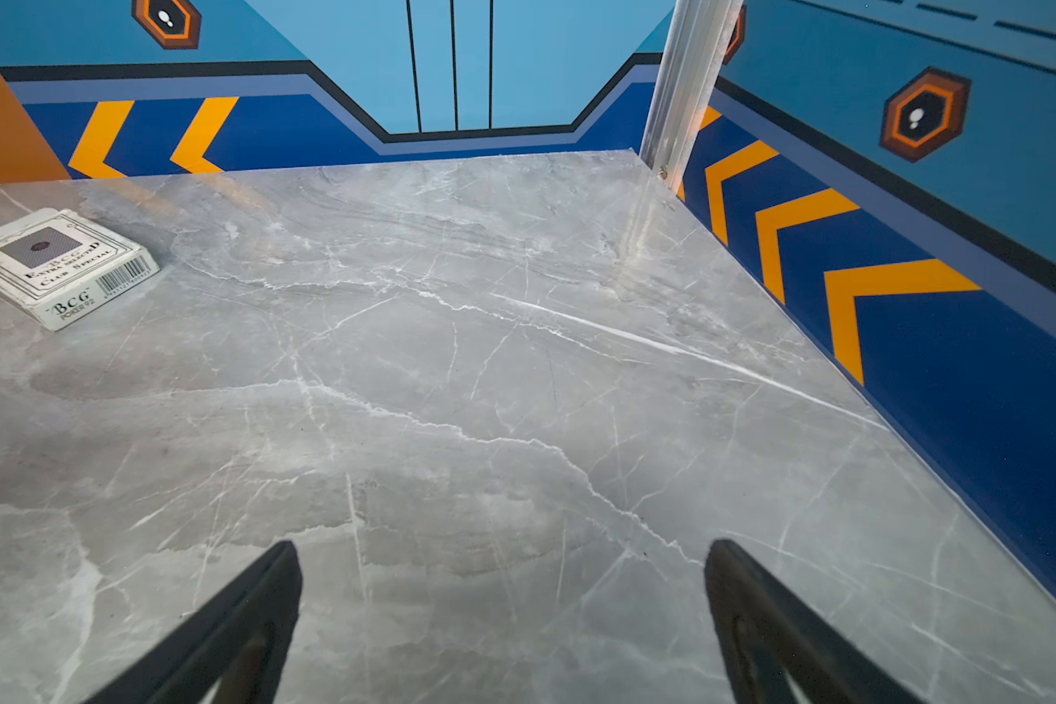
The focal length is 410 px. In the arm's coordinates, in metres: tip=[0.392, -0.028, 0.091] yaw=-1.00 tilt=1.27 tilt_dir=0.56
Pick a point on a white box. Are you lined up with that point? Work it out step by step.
White box: at (51, 261)
Going straight down, the gripper lands at: (498, 648)
Gap right in the image ≈ -0.287 m
Gap up in the image ≈ 0.180 m
Image right, in the arm's axes = (cos(yaw), sin(yaw)) = (cos(-1.00), sin(-1.00)) = (0.540, -0.841)
Image up, in the arm's axes = (-sin(yaw), cos(yaw)) = (0.841, 0.540)
Move = gap right × image right + gap up × image up = -0.287 × (0.540, -0.841) + 0.180 × (0.841, 0.540) = (-0.004, 0.339) m
Target = tip + move = (0.392, -0.028) + (-0.004, 0.339) = (0.388, 0.311) m
Distance to move = √((-0.004)² + 0.339²) = 0.339 m
Lined up (within 0.02 m)? 0.339 ≥ 0.02, so no
